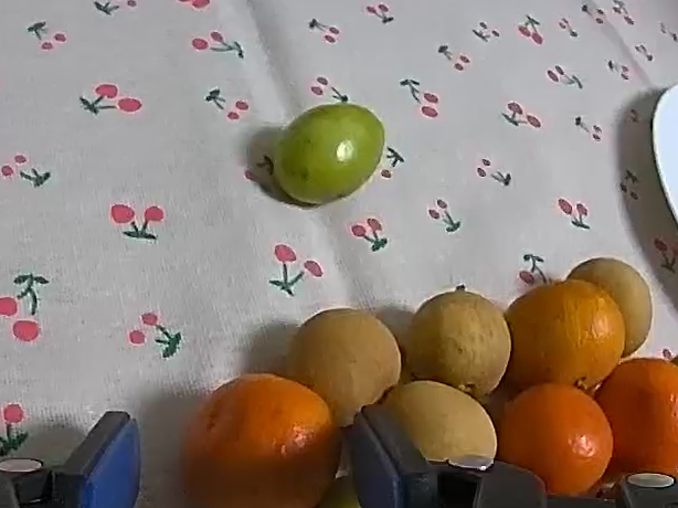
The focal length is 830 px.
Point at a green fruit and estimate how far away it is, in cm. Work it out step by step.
Position in the image: (328, 148)
Endpoints: (329, 105), (329, 200)
Apparent size = 200 - 105 = 95 px
Actual size ≈ 2.7 cm
Depth = focal length · actual size / apparent size = 830 · 2.7 / 95 = 23.6 cm
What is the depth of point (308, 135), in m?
0.23
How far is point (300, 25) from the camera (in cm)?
29.0
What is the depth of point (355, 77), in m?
0.28
